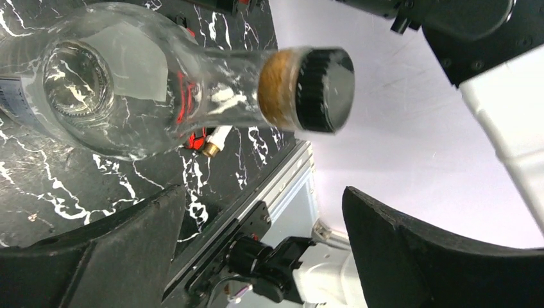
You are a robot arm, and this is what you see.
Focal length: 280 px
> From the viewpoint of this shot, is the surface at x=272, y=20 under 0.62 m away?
yep
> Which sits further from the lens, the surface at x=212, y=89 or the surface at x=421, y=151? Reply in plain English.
In terms of distance to the camera, between the surface at x=421, y=151 and the surface at x=212, y=89 the larger belongs to the surface at x=421, y=151.
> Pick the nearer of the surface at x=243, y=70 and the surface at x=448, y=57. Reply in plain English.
For the surface at x=243, y=70 versus the surface at x=448, y=57, closer to the camera is the surface at x=243, y=70.
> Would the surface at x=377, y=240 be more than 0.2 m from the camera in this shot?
nope
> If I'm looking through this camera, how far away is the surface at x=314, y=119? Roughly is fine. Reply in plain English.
From where the picture was taken, the surface at x=314, y=119 is about 0.09 m away.
